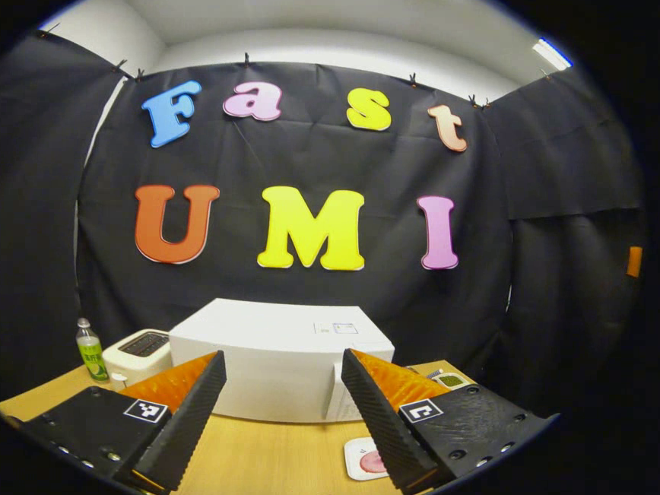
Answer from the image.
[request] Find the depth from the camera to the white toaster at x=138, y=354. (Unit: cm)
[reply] 32.5 centimetres.
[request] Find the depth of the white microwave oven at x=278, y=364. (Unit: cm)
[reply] 34.2 centimetres.
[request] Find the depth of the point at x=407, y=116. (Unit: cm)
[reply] 87.0 centimetres.
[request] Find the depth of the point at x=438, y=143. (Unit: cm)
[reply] 86.9 centimetres.
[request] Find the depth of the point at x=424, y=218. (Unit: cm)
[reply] 81.6 centimetres.
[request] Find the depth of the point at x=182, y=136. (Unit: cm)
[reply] 69.4 centimetres.
